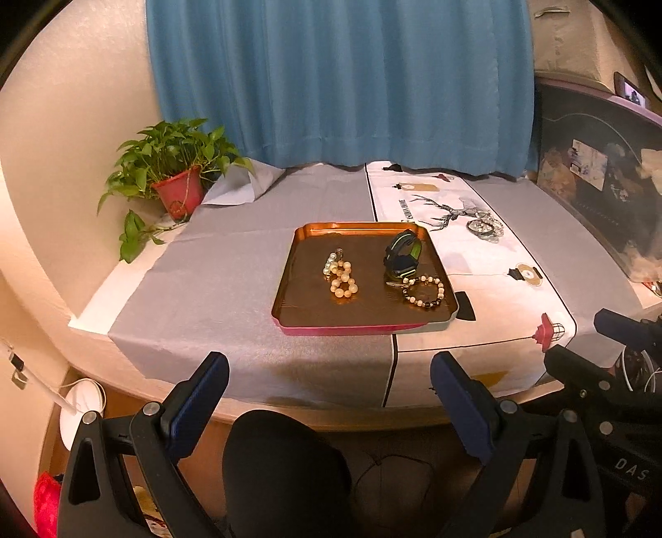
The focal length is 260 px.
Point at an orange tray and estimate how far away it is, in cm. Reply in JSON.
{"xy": [306, 309], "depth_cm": 35.9}
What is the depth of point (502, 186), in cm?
66.9
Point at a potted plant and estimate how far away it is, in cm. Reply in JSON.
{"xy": [176, 161], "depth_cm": 55.0}
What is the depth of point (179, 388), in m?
0.076
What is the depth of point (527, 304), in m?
0.314
